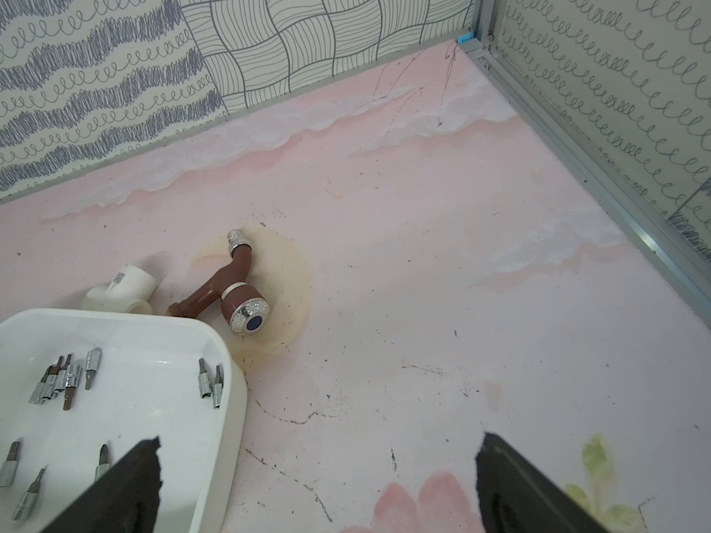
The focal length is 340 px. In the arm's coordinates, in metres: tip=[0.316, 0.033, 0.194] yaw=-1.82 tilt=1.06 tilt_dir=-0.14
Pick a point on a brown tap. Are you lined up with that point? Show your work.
Brown tap: pixel (243, 303)
Going straight down, the gripper lands at: (365, 483)
Error right in the image ≈ -0.092 m
Error up in the image ≈ 0.121 m
Image right, in the arm's axes = (cos(yaw), sin(yaw)) = (cos(-1.82), sin(-1.82)) = (-0.247, -0.969)
Image up, in the arm's axes = (-sin(yaw), cos(yaw)) = (0.969, -0.247)
Move = error right × image right + error up × image up = -0.092 × (-0.247, -0.969) + 0.121 × (0.969, -0.247) = (0.140, 0.059) m
New position = tip + move = (0.316, 0.033) + (0.140, 0.059) = (0.456, 0.092) m
Distance to move = √(0.140² + 0.059²) = 0.152 m
Lined up (within 0.02 m)? 0.152 ≥ 0.02, so no
